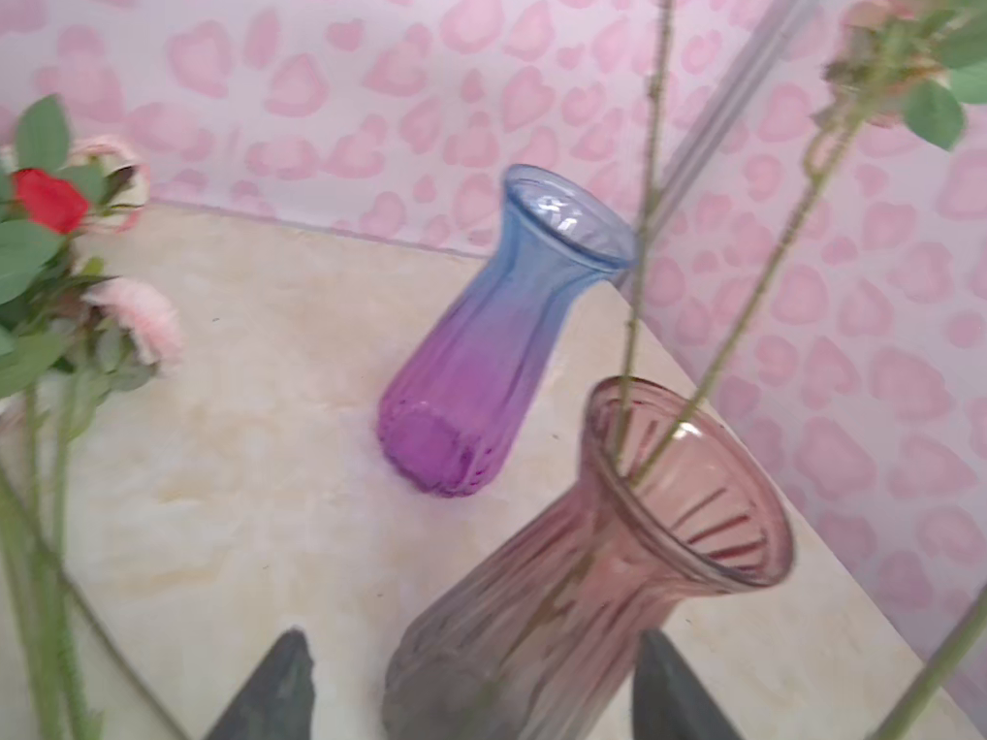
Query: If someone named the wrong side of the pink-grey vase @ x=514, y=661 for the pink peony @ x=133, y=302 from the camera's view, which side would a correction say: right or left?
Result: left
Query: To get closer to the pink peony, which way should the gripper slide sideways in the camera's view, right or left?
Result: left
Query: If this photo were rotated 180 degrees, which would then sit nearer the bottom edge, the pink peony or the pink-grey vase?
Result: the pink peony
